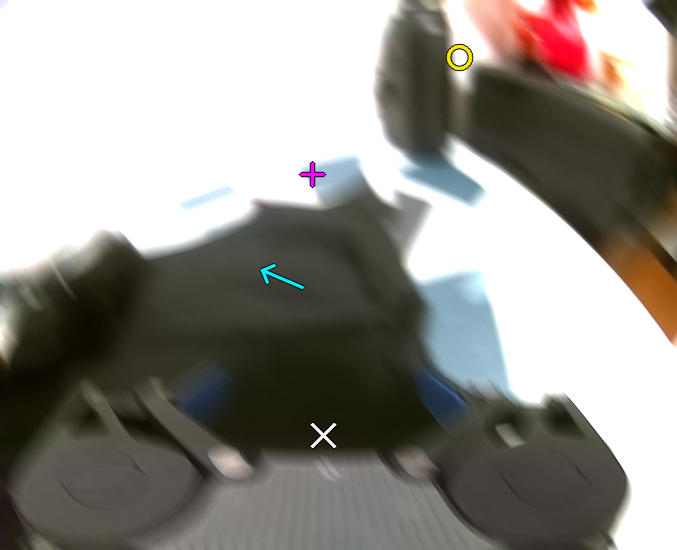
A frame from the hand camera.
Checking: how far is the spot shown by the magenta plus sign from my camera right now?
39.9 centimeters
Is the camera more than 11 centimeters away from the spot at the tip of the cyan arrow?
Yes
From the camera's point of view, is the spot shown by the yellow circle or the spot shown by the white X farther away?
The spot shown by the yellow circle
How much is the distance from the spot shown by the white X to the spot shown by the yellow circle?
54.5 centimeters
